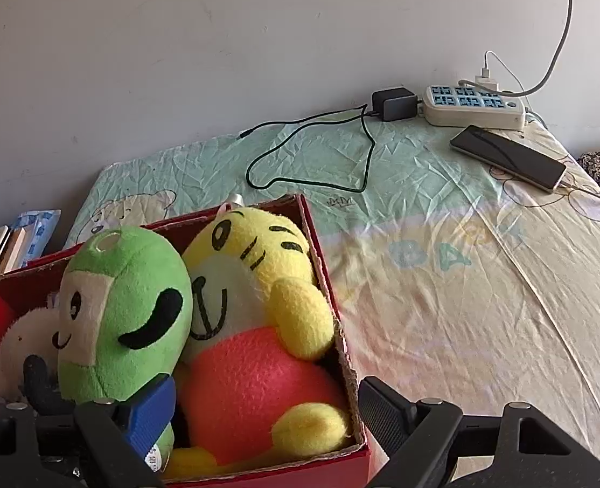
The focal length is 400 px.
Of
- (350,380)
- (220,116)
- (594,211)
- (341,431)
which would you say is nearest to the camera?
(341,431)

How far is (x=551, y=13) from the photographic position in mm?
547

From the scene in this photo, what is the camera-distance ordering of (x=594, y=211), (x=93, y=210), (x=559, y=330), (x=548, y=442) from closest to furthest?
(x=548, y=442), (x=559, y=330), (x=594, y=211), (x=93, y=210)

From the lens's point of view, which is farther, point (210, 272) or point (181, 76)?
point (181, 76)

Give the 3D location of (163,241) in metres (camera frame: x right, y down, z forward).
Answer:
(-0.071, -0.002, 0.203)

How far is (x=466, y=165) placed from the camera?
50.7 centimetres

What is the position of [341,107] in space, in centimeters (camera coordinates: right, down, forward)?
(7.3, -23.4, 66.4)

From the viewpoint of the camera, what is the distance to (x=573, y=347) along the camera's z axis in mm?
295

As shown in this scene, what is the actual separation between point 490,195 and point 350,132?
0.242m

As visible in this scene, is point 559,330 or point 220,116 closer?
point 559,330

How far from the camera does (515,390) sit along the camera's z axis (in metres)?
0.281

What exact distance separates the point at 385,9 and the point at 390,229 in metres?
0.378

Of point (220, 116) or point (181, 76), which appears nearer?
point (181, 76)

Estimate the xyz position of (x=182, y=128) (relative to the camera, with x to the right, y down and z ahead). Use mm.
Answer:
(-197, -201, 652)

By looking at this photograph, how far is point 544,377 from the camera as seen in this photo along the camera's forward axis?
0.282 metres

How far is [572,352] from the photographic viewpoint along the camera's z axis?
292 millimetres

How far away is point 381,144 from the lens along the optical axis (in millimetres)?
569

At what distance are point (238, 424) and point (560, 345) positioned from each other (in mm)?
291

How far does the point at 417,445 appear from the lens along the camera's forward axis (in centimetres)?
7.0

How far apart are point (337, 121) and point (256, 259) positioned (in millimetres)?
474

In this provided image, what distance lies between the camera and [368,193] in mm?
489

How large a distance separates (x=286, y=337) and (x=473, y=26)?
2.119 feet

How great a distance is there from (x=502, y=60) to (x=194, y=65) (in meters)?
0.539
